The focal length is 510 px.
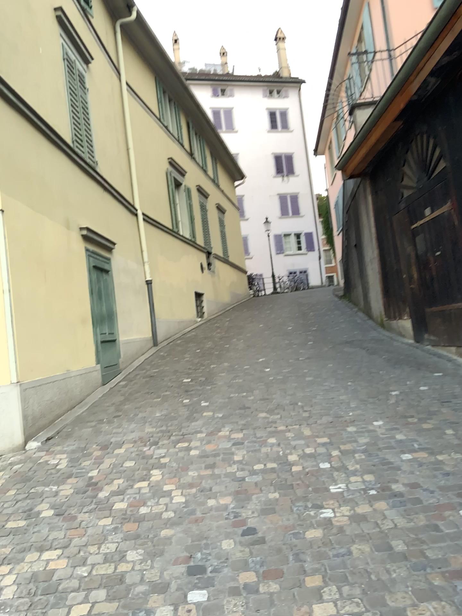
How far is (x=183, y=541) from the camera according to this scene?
283 cm

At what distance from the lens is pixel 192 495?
3.38 m

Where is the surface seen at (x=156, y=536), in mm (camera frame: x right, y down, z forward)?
(-426, 1301, 2902)

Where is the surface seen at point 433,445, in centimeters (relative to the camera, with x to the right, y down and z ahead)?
(149, 103, 381)

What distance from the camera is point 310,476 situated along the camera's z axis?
11.5 ft

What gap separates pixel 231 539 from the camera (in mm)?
2803

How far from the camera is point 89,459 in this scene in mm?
4195

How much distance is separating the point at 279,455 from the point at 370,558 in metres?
1.51

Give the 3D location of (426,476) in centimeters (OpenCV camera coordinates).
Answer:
(125, 110, 332)

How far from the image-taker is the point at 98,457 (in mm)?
4234

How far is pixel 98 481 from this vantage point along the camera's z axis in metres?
3.74

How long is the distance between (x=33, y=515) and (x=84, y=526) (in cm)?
45

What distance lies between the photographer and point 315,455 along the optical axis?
12.8 ft

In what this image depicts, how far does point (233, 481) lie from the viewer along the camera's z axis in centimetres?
355
